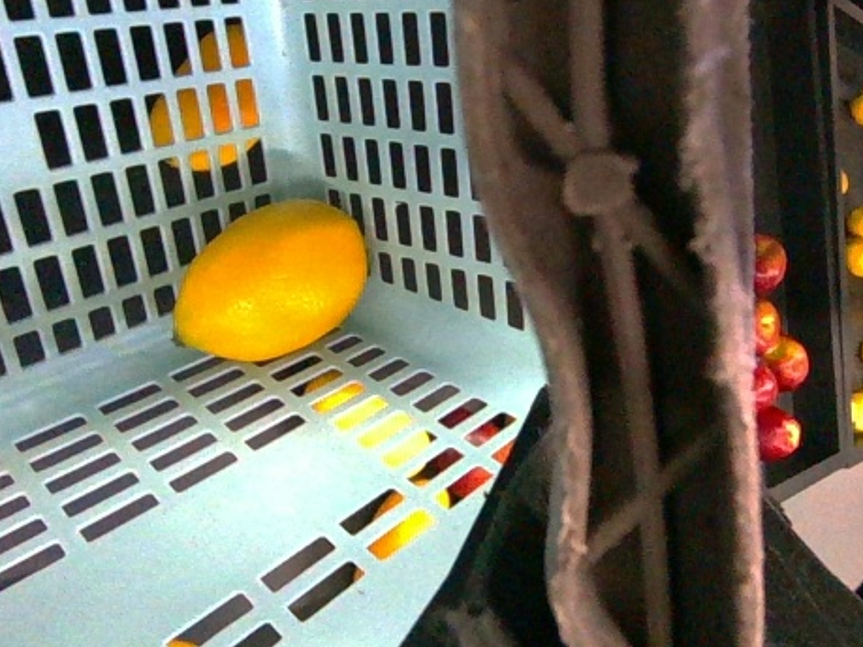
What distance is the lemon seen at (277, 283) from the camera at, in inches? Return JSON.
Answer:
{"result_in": 11.9}
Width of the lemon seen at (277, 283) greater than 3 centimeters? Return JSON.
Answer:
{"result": true}
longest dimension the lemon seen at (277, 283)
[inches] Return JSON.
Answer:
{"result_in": 3.3}
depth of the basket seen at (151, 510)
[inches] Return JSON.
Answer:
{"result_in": 9.9}
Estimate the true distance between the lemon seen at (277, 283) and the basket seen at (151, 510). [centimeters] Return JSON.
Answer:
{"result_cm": 9.4}
